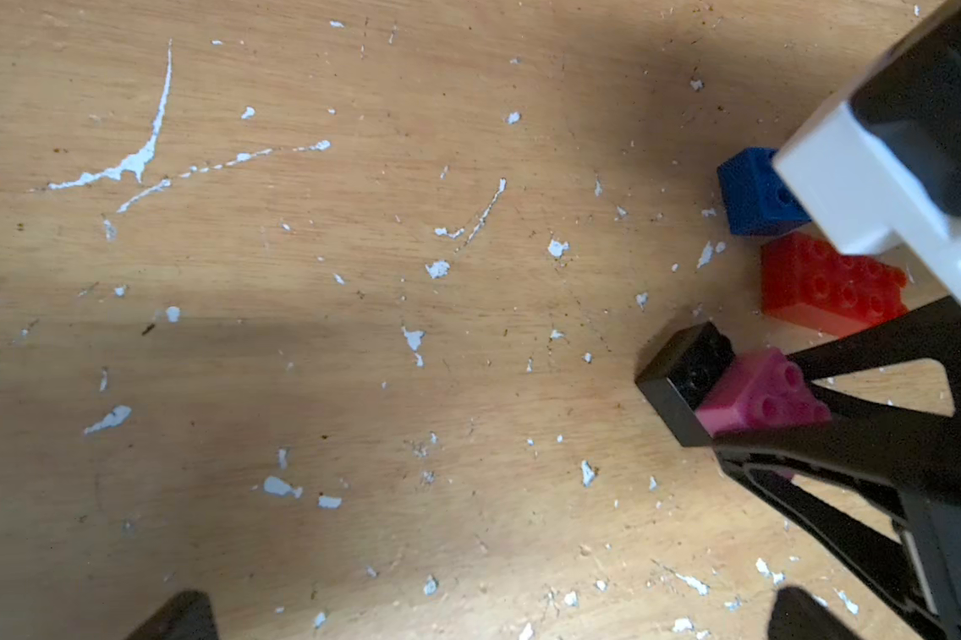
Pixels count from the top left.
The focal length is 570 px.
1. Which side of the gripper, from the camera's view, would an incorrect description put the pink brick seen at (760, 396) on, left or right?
left
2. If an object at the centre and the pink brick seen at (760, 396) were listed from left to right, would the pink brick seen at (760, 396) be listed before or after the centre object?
after
